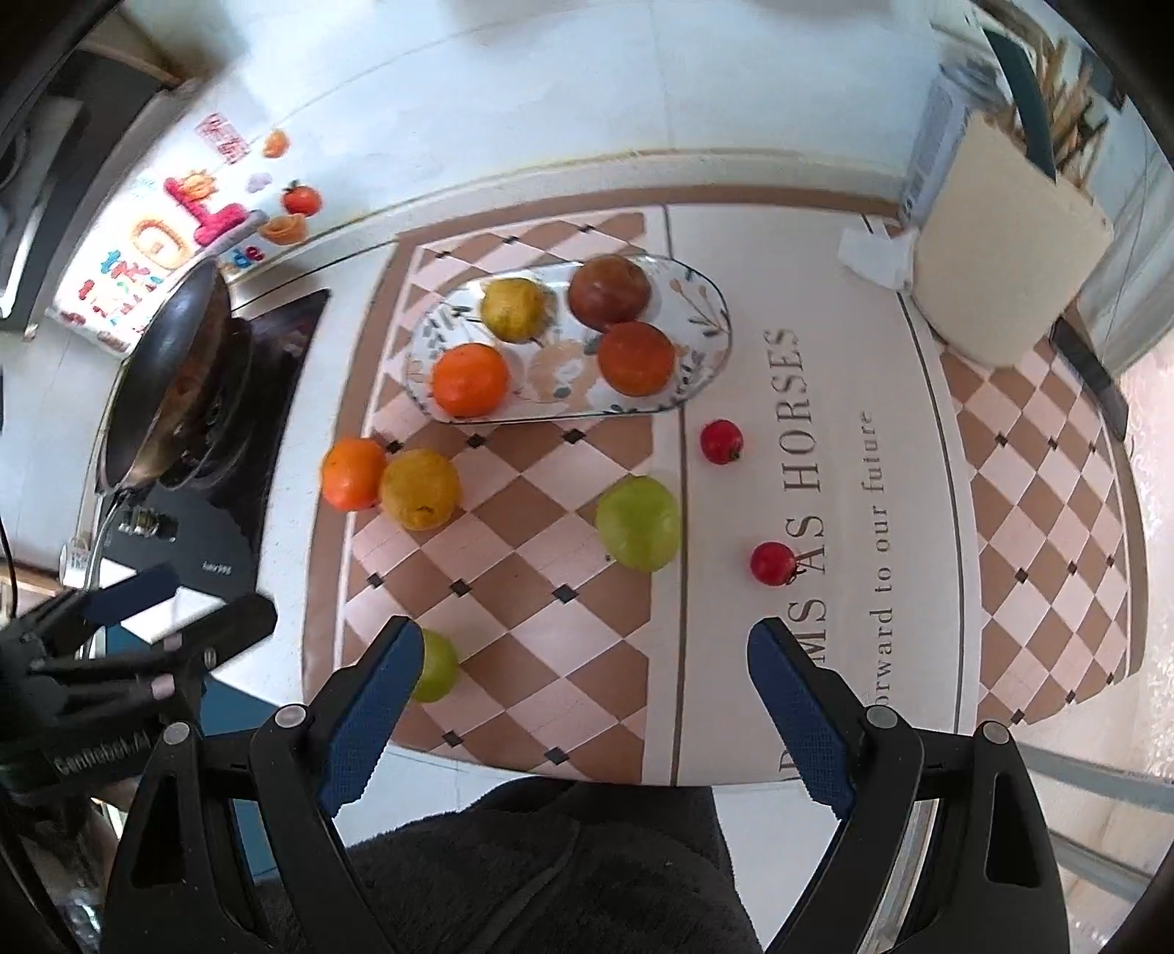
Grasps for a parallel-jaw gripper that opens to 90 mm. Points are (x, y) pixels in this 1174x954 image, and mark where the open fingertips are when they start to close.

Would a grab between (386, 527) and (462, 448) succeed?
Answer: Yes

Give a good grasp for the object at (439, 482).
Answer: [[403, 540], [453, 446]]

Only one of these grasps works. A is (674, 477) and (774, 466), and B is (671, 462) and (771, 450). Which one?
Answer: B

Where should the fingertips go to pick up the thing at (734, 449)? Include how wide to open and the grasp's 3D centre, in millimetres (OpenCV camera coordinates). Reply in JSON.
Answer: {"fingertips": [[686, 438], [754, 454]], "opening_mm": 52, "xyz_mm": [100, -38, 319]}

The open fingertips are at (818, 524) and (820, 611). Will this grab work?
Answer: No

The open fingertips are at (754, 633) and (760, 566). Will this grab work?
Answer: No

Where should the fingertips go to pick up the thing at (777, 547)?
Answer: [[751, 533], [790, 601]]

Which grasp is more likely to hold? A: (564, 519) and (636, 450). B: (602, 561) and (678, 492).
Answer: B

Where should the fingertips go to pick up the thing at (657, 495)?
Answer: [[591, 550], [693, 511]]

